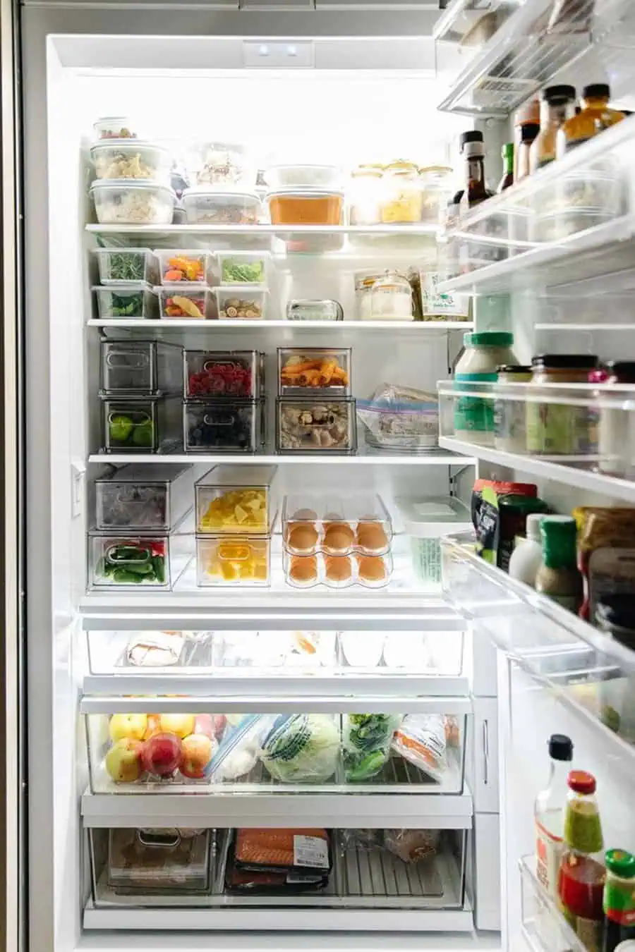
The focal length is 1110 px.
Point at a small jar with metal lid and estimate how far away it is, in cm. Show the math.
Position in the image: (560, 407)
Edges: (560, 455), (561, 354)
Size in pixels = sqrt((561 - 560)^2 + (455 - 354)^2) = 101 px
Physical size: about 11.2 cm
Distance from the camera = focal length * physical size / size in pixels = 1110 * 11.2 / 101 = 123.1 cm
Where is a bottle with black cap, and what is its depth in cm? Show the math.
Position in the image: (553, 814)
Edges: (549, 894), (561, 734)
Size in pixels = sqrt((561 - 549)^2 + (894 - 734)^2) = 160 px
Physical size: about 18.6 cm
Distance from the camera = focal length * physical size / size in pixels = 1110 * 18.6 / 160 = 129.0 cm
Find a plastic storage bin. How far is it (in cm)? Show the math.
Position in the image: (158, 861)
Edges: (93, 856), (210, 862)
Size in pixels = sqrt((210 - 93)^2 + (862 - 856)^2) = 117 px
Physical size: about 19.2 cm
Distance from the camera = focal length * physical size / size in pixels = 1110 * 19.2 / 117 = 182.2 cm
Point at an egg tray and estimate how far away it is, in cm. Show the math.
Position in the image: (334, 570)
Edges: (283, 569), (391, 570)
Size in pixels = sqrt((391 - 283)^2 + (570 - 569)^2) = 108 px
Physical size: about 17.4 cm
Distance from the camera = focal length * physical size / size in pixels = 1110 * 17.4 / 108 = 178.8 cm
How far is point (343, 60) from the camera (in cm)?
167.5
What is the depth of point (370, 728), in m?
1.807
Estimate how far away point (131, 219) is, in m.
1.773
